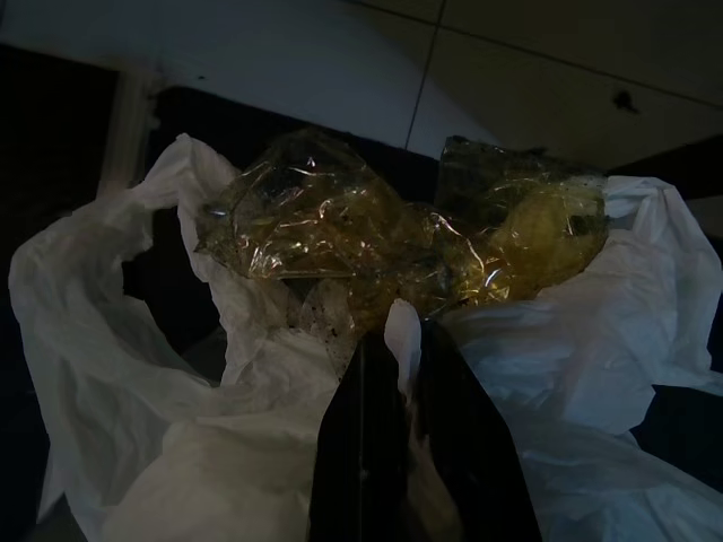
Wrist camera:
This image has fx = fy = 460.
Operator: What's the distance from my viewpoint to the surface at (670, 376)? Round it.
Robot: 12cm.
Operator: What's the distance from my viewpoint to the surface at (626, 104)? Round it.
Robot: 70cm.
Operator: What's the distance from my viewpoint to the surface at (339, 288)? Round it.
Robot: 12cm.
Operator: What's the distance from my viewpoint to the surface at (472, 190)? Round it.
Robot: 14cm.
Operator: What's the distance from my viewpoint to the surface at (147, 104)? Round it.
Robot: 67cm.
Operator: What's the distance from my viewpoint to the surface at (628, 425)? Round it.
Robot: 11cm.
